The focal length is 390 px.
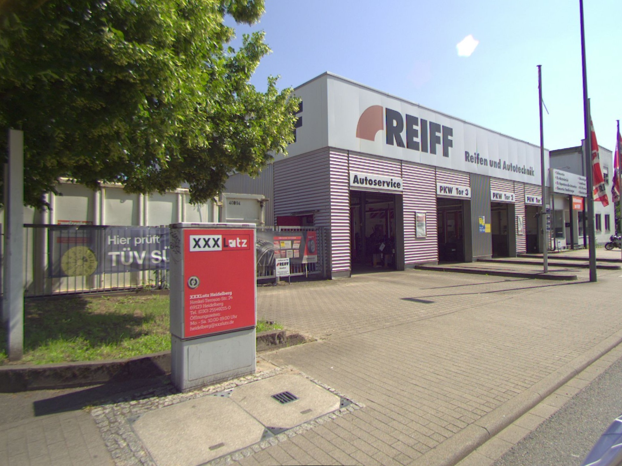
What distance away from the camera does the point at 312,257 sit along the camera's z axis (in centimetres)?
1256

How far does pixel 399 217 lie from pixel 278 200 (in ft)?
16.0

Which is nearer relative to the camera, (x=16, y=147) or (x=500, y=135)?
(x=16, y=147)

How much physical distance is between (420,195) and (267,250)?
7673 mm

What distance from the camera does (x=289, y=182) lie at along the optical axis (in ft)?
47.9

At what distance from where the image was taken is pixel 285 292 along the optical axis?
9.59 metres

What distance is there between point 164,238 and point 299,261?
429 cm

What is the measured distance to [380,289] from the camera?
9811mm

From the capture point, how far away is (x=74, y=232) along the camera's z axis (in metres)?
8.34

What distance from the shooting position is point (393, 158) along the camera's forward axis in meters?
14.9

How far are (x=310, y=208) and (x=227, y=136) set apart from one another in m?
7.74

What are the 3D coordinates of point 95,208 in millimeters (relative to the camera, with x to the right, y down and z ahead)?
(-4933, -534, 8911)

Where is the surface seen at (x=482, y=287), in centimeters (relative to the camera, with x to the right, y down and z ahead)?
(461, 140, 1029)

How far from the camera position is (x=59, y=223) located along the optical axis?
8.49 metres

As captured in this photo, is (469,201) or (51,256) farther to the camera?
(469,201)

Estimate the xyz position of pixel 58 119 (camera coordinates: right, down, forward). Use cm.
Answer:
(-233, -101, 359)

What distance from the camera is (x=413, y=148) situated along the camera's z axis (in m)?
15.7

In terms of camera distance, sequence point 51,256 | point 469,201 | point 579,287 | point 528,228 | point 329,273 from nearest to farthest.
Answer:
point 51,256
point 579,287
point 329,273
point 469,201
point 528,228

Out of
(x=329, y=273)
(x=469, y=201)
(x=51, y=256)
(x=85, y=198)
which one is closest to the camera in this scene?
(x=51, y=256)

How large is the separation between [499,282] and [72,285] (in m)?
11.0

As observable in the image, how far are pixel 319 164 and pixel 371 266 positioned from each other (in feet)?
19.2

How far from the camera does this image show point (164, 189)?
8187mm

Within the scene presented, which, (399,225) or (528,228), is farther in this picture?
(528,228)
